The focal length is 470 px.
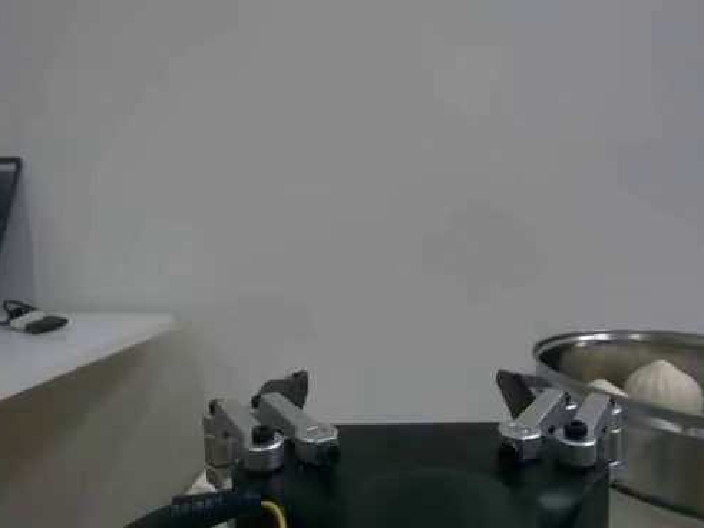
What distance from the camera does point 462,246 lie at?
689 mm

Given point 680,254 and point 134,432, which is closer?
point 680,254

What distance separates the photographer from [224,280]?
0.725 meters

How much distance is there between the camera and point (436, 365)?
0.708 meters

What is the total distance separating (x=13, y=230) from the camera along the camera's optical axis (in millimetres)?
748

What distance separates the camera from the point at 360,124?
688 mm

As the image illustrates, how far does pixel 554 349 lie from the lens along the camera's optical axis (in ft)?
1.569

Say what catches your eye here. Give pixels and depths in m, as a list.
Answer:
- baozi [664, 382]: 0.425 m
- steamer [698, 429]: 0.295 m

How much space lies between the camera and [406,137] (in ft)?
2.244

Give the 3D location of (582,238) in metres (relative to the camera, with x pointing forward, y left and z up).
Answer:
(0.672, -0.337, 0.037)

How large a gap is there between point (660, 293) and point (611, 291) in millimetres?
71

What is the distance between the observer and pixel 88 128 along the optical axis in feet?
2.382

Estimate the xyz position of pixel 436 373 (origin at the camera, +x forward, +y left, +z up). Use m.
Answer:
(0.710, -0.129, -0.166)

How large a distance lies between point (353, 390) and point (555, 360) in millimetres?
336

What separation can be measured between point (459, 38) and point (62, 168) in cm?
61.9

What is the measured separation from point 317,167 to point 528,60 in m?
0.336

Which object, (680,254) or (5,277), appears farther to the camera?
(5,277)
